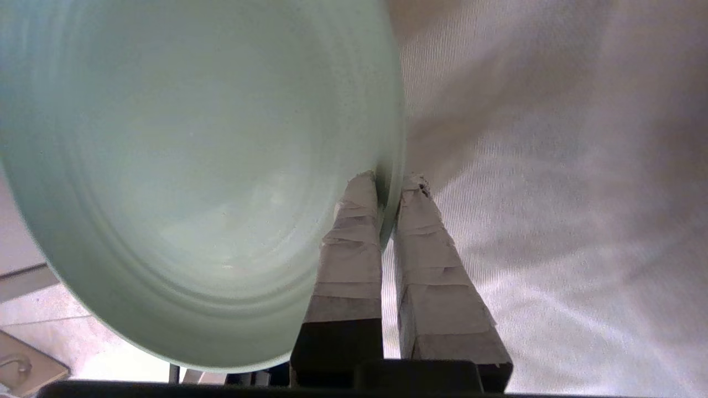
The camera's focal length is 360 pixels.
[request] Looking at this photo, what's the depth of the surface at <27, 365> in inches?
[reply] 38.3 inches.
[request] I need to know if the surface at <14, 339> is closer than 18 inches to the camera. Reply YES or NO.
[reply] NO.
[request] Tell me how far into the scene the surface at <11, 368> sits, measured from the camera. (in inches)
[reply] 37.8 inches.
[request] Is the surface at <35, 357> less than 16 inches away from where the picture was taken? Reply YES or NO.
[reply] NO.
